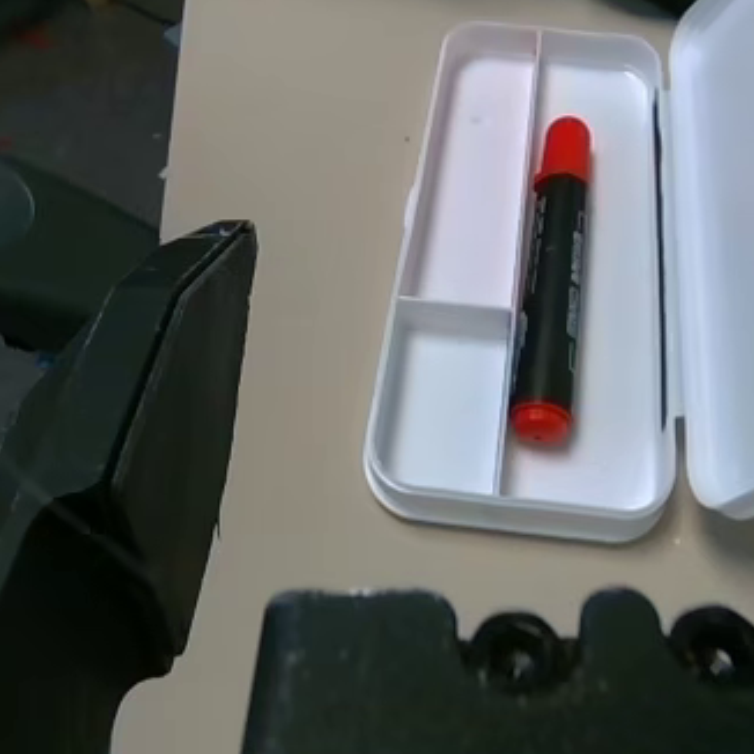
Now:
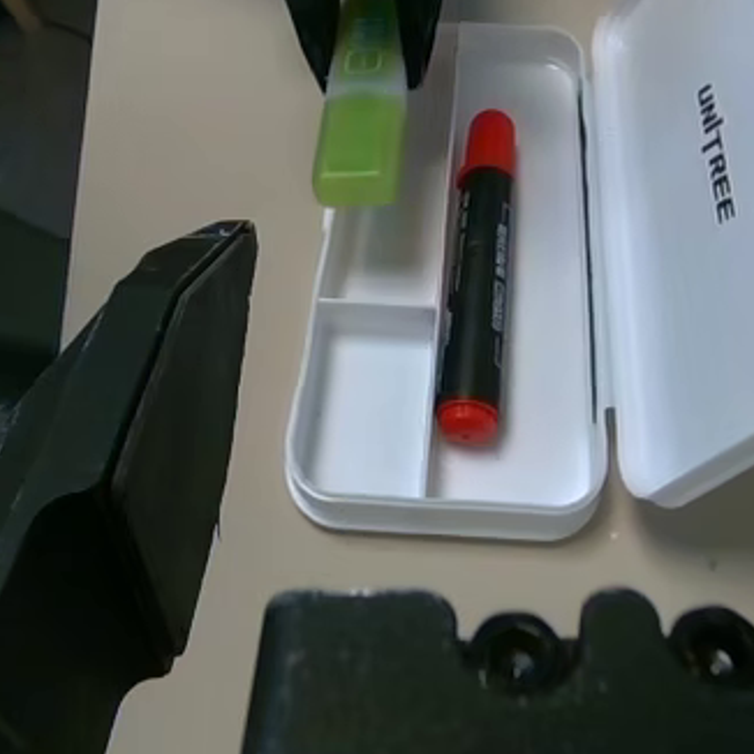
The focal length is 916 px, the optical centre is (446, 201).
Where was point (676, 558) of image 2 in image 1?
[742, 567]
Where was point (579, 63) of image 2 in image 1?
[656, 73]
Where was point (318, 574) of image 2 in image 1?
[393, 562]
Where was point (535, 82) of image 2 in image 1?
[612, 90]
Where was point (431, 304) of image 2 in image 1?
[507, 306]
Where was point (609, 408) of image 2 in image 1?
[679, 417]
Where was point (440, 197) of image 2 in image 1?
[516, 201]
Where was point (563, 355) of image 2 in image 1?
[633, 362]
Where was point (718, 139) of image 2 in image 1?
out of view
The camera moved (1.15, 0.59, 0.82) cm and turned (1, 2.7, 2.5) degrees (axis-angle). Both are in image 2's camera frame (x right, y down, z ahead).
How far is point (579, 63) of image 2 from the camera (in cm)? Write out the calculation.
In image 1: (656, 73)
Lens distortion: small
Corrected for the turn = (656, 73) rotated by (-1, -2.7, -2.5) degrees = (605, 82)
Disparity in x = 605 - 579 = 26 px
Pixels from centre = 605 - 446 = 159 px
Depth = (focal length × move right - pixels from centre × move ahead) / disparity = (916 × 1.15 - 159 × 0.82) / 26 = (1053.4 - 130.38) / 26 = 923.02 / 26 = 35.5 cm
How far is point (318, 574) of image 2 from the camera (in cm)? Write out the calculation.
In image 1: (393, 562)
Lens distortion: small
Corrected for the turn = (393, 562) rotated by (-1, -2.7, -2.5) degrees = (365, 585)
Disparity in x = 365 - 318 = 47 px
Pixels from centre = 365 - 446 = -81 px
Depth = (focal length × move right - pixels from centre × move ahead) / disparity = (916 × 1.15 - (-81) × 0.82) / 47 = (1053.4 - (-66.42)) / 47 = 1119.82 / 47 = 23.8 cm
